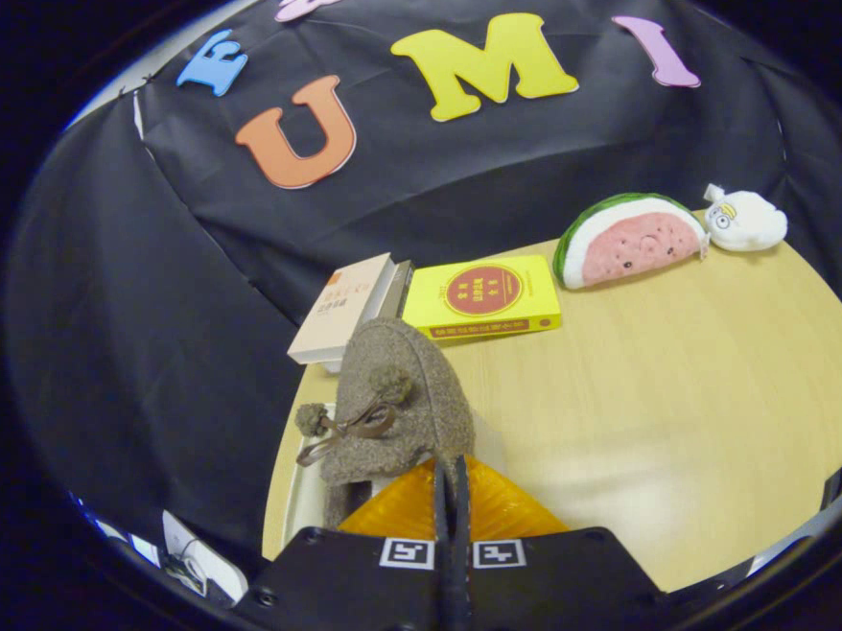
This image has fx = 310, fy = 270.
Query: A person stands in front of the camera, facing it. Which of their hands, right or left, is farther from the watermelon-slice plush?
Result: right
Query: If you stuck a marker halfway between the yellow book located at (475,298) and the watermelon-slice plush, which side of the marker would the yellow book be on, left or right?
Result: left
